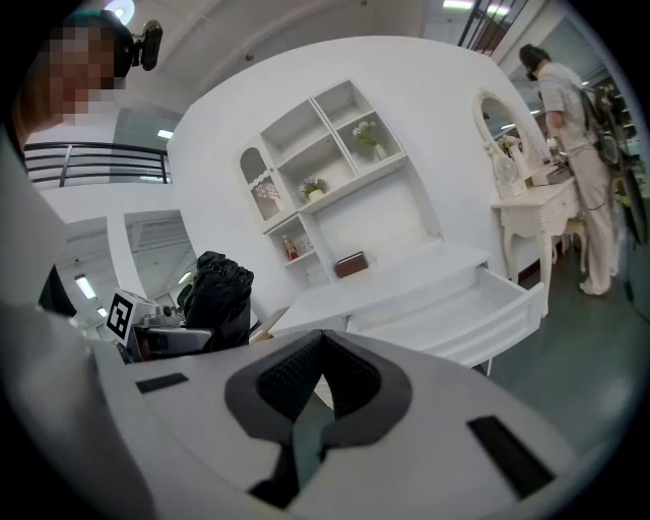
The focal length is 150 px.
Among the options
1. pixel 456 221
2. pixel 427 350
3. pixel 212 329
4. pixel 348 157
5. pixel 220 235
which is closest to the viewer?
pixel 212 329

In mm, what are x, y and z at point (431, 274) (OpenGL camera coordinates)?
(399, -70, -517)

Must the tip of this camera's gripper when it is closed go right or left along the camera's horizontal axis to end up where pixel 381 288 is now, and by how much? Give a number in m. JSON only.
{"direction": "right", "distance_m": 0.242}

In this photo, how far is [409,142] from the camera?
0.840 meters

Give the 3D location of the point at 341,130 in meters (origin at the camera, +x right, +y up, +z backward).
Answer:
(0.091, 0.744, -0.756)

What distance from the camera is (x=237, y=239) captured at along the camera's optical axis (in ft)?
4.463

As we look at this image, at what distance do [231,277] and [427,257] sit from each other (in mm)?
791

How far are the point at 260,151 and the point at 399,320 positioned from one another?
1246 mm

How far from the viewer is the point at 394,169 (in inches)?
34.06

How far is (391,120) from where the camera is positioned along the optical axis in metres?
0.828

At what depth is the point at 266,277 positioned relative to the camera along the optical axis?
1.355 metres

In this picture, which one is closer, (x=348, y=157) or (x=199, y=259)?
(x=199, y=259)

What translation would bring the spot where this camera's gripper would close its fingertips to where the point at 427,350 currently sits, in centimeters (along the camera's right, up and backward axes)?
(23.7, -16.3, -17.4)

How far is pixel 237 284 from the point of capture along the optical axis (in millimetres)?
178

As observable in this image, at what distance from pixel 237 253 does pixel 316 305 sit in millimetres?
1069

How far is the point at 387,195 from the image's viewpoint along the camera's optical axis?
3.186 feet

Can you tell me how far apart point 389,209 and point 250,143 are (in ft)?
3.543

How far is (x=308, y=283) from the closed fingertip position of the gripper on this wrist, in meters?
1.114

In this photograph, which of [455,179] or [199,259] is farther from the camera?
[455,179]

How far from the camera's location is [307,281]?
1.196 meters

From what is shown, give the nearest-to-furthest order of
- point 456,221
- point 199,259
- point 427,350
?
1. point 199,259
2. point 427,350
3. point 456,221

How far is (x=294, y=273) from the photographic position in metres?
1.080

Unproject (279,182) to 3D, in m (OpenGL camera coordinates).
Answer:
(-0.288, 0.459, -0.876)

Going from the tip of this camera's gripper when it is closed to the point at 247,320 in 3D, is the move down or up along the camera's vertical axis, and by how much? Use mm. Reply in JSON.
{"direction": "down", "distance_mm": 35}

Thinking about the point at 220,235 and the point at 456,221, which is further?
the point at 220,235

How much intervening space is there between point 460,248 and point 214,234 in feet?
6.627

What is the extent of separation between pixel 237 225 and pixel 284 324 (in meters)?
1.084
